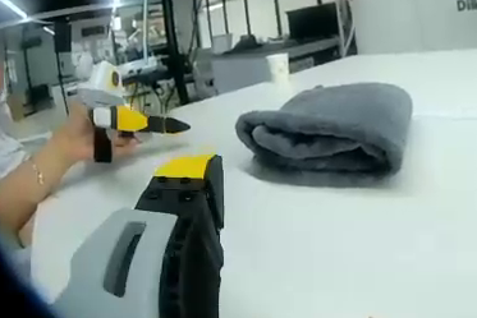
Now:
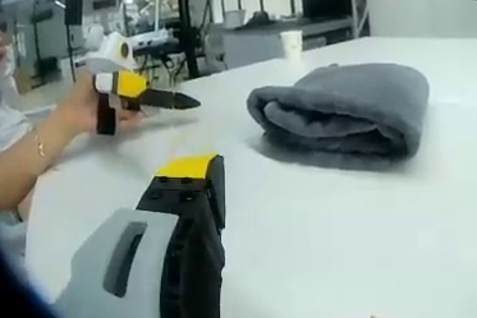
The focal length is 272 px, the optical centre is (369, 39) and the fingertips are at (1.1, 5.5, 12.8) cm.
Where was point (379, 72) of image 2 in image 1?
[361, 91]
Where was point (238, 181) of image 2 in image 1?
[231, 203]
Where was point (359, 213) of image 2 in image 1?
[348, 229]
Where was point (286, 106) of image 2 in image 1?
[273, 129]
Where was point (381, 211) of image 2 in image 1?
[369, 225]
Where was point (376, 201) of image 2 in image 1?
[364, 216]
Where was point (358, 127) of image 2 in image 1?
[342, 146]
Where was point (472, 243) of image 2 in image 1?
[460, 251]
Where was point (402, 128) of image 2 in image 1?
[383, 145]
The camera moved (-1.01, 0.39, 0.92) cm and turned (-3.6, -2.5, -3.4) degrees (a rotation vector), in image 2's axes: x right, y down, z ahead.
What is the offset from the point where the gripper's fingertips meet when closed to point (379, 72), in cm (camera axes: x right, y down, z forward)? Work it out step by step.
Same point in image 1: (361, 91)
Lens distortion: small
With the camera's turn undone = (361, 91) rotated by (3.6, 2.5, 3.4) degrees = (370, 73)
Shift in x = 370 - 379 = -9 px, too small to triangulate
Estimated depth ~ 34.7 cm
Right of the camera = (x - centre x) * depth / focal length = (379 - 369) * 34.7 / 272 = 1.3 cm
Down from the camera = (y - centre y) * depth / focal length = (72 - 39) * 34.7 / 272 = 4.2 cm
From the fingertips = (right, down, depth) - fingertips = (1.3, 4.2, 34.7) - (1.1, 5.5, 12.8) = (0.2, -1.3, 21.9) cm
Between the fingers? no
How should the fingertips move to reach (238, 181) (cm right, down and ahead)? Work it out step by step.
Same point in image 1: (231, 203)
Lens distortion: too large to triangulate
Estimated depth ~ 21.7 cm
Right of the camera ~ -12.9 cm
Down from the camera ~ 14.0 cm
From the fingertips = (right, down, depth) - fingertips = (-12.9, 14.0, 21.7) - (1.1, 5.5, 12.8) = (-14.0, 8.5, 8.9) cm
Between the fingers? no
